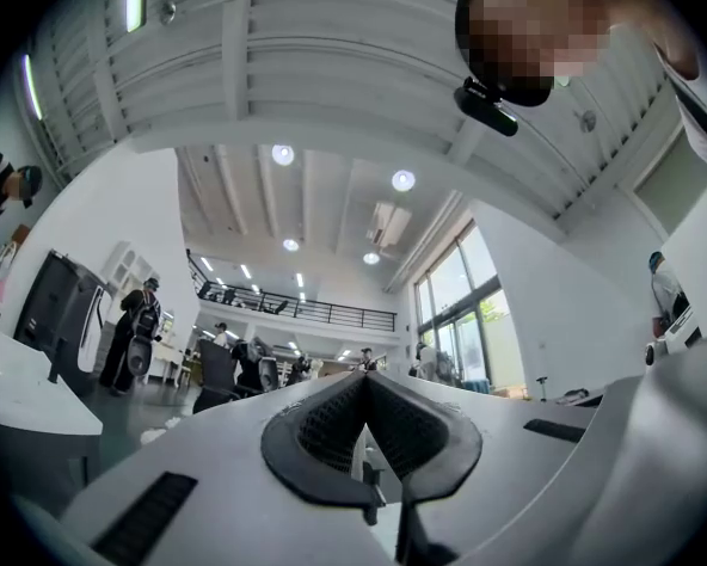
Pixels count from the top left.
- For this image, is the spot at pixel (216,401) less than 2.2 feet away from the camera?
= no
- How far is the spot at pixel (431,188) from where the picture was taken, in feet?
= 14.7
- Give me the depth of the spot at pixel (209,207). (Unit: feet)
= 18.8
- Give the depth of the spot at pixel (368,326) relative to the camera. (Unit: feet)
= 21.5
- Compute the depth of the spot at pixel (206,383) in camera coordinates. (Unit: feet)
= 3.5
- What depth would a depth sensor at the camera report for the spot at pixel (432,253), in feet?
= 17.1
